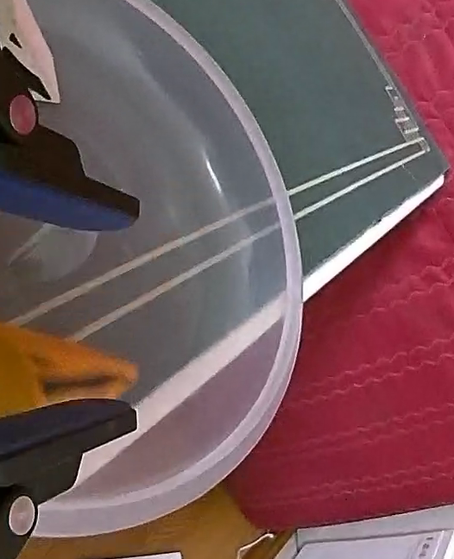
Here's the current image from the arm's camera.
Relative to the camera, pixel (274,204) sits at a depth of 9.6 in.
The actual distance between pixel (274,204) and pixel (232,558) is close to 38.2 in.
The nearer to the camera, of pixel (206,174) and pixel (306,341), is pixel (206,174).
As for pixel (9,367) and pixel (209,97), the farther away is pixel (209,97).
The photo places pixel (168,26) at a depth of 9.1 in.
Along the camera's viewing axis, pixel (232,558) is 39.2 in out.
